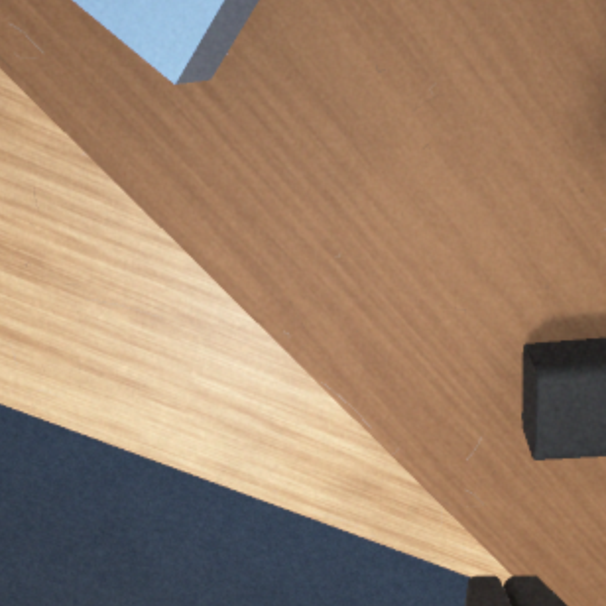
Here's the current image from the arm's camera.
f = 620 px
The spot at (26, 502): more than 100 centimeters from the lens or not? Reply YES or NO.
NO
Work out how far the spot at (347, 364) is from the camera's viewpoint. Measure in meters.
About 0.216 meters from the camera.
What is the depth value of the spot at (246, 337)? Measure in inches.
The spot at (246, 337) sits about 8.6 inches away.
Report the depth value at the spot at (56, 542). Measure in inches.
Looks like 22.4 inches.
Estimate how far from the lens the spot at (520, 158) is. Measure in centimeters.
It's 18.5 centimeters away.
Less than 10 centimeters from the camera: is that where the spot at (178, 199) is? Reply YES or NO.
NO
